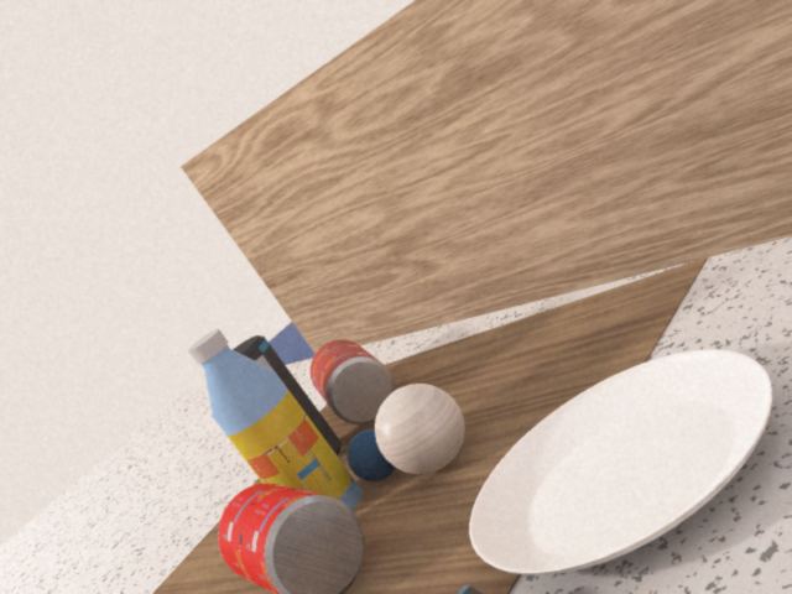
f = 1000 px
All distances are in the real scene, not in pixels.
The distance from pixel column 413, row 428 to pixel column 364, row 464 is 0.084 m.
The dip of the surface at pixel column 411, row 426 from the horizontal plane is 63 degrees.
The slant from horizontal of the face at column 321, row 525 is 90 degrees.
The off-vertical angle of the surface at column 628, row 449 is 90 degrees.
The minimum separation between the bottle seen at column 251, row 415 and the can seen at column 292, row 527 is 0.007 m.
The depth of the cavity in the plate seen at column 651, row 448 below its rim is 0.017 m.
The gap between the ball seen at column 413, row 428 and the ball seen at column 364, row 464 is 0.013 m.
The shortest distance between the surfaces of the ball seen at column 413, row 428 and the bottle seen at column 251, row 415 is 0.051 m.
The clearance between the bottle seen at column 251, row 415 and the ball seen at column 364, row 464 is 0.004 m.
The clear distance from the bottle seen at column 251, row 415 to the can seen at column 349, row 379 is 0.101 m.
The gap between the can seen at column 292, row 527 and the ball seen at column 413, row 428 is 0.058 m.
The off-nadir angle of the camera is 78 degrees.
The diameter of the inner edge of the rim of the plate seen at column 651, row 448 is 0.195 m.
